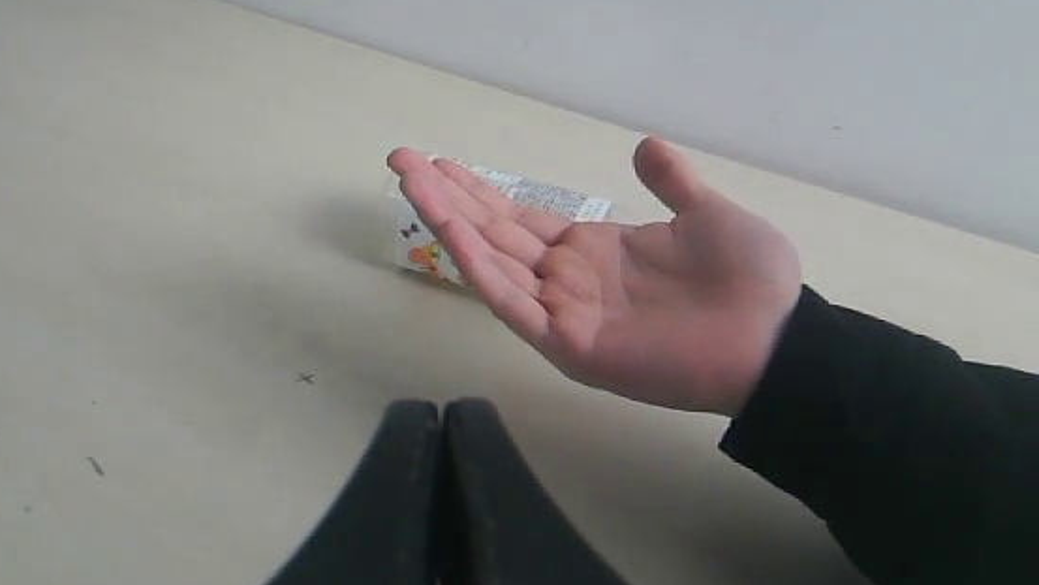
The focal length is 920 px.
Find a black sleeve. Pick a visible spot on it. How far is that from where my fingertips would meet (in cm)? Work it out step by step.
Where the fingertips would meet: pixel (430, 456), depth ≈ 12.0 cm
Black sleeve: pixel (908, 442), depth ≈ 29.3 cm
Forward = object depth − fingertip depth = 29.3 − 12.0 = 17.3 cm
Right of the fingertips ≈ 14.9 cm
Down from the fingertips ≈ 4.1 cm
Distance = √(forward² + right² + down²) = √(17.3² + 14.9² + 4.1²) = 23.2 cm
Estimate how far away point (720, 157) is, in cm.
70.5
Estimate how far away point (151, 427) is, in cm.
43.9
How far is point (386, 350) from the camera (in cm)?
49.6
